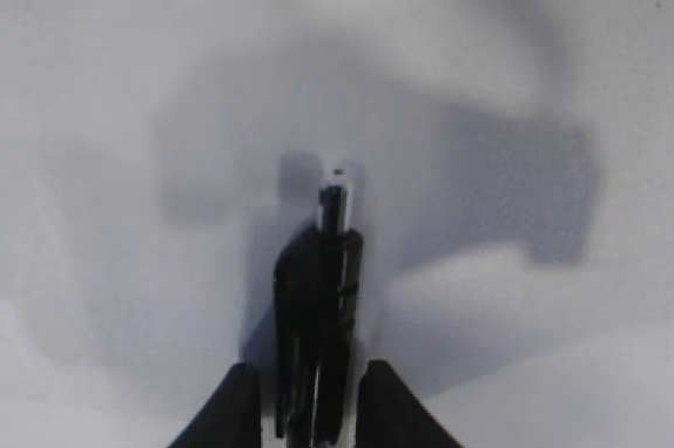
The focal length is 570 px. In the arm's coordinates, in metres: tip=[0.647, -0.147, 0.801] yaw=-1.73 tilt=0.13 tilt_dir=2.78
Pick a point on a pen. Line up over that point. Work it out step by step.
Pen: pixel (317, 266)
Where the gripper would land: (305, 380)
Gap right in the picture ≈ 0.002 m
Gap up in the picture ≈ 0.032 m
Picture right, in the arm's axes = (cos(yaw), sin(yaw)) = (cos(-1.73), sin(-1.73)) = (-0.159, -0.987)
Picture up, in the arm's axes = (-sin(yaw), cos(yaw)) = (0.987, -0.159)
Move = gap right * picture right + gap up * picture up = 0.002 * (-0.159, -0.987) + 0.032 * (0.987, -0.159) = (0.031, -0.007) m
Goal = tip + move = (0.647, -0.147) + (0.031, -0.007) = (0.678, -0.154) m
Distance to move = sqrt(0.031^2 + (-0.007)^2) = 0.032 m
Lined up already (within 0.02 m)? 0.032 >= 0.02, so no
